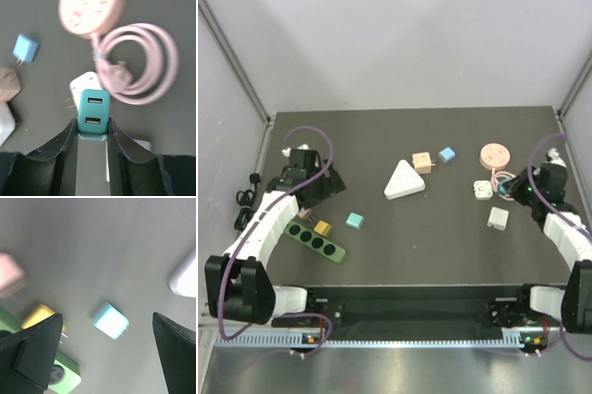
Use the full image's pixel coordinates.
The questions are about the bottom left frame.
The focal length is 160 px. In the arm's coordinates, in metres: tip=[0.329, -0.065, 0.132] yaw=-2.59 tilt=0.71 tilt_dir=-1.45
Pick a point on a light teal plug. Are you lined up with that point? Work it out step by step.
Light teal plug: at (110, 320)
Spot straight below the gripper: (83, 292)
Gap right in the image: about 0.037 m
Gap up in the image: about -0.045 m
Image right, in the arm's axes = (cos(yaw), sin(yaw)) = (cos(-2.59), sin(-2.59)) = (-0.852, -0.524)
Image up, in the arm's axes = (-sin(yaw), cos(yaw)) = (0.524, -0.852)
Move = gap right * image right + gap up * image up = 0.037 * (-0.852, -0.524) + (-0.045) * (0.524, -0.852) = (-0.055, 0.019) m
New position = tip + move = (0.329, -0.065) + (-0.055, 0.019) = (0.274, -0.046) m
Length of the move = sqrt((-0.055)^2 + 0.019^2) = 0.058 m
Lined up (within 0.02 m)? 0.058 >= 0.02, so no
